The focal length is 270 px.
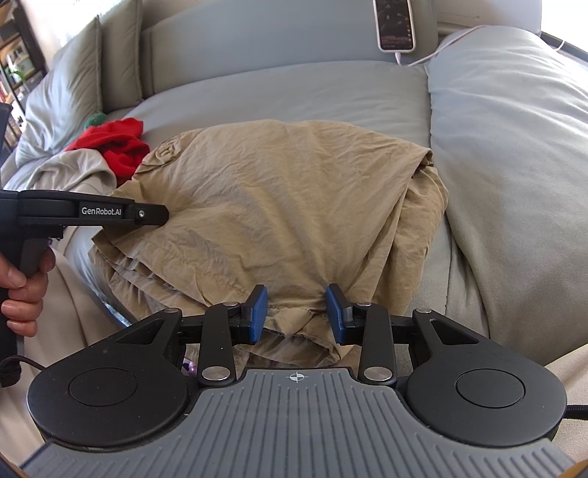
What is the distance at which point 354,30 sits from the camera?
0.50 metres

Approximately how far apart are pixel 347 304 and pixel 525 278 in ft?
0.48

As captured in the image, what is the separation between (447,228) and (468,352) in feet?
0.58

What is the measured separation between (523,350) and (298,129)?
25.2 cm

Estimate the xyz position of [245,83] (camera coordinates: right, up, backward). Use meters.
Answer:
(-0.126, 0.340, -0.541)

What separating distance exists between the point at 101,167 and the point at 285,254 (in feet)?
1.00

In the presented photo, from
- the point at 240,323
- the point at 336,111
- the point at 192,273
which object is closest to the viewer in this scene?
the point at 240,323

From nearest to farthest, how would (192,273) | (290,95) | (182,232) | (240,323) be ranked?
1. (240,323)
2. (192,273)
3. (182,232)
4. (290,95)

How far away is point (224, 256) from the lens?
17.9 cm

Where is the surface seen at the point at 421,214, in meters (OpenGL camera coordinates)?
(0.079, 0.014, -0.168)

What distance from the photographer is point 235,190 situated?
0.660 feet

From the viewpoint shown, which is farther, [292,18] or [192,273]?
[292,18]

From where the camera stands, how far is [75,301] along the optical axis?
191mm

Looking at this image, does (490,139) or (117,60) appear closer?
(490,139)

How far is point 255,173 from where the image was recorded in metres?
0.20

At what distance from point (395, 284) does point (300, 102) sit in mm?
366

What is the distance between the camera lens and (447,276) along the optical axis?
0.18m

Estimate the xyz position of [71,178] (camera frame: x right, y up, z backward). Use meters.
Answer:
(-0.346, 0.084, -0.298)

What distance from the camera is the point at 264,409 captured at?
0.05m

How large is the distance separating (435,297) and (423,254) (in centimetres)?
4.1

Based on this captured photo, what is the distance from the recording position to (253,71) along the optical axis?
597mm

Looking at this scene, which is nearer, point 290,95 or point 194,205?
point 194,205

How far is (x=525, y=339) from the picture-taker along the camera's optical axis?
13.4 centimetres
